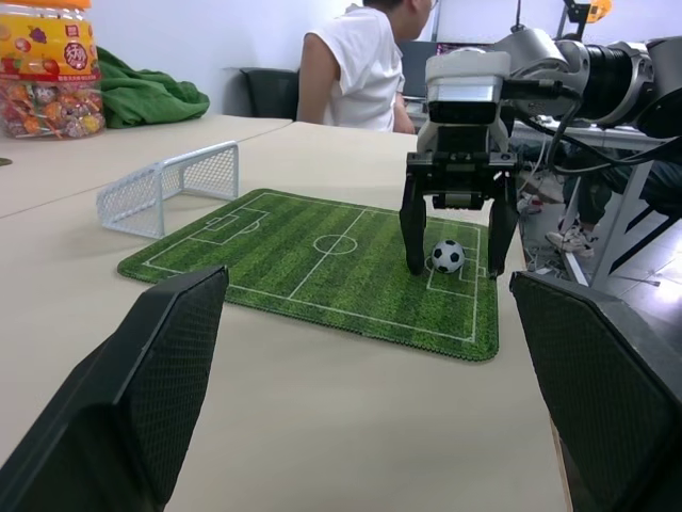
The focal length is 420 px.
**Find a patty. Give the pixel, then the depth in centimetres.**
Can't see any patty

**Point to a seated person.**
(363,64)

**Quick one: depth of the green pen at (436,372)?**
Not in the image

